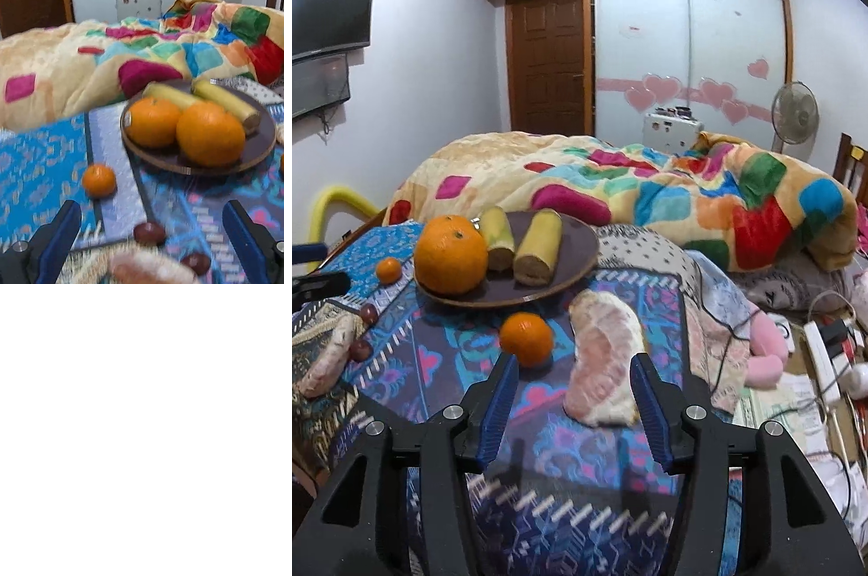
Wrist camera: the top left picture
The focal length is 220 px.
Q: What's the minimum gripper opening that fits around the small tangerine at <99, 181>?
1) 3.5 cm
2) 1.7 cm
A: 1
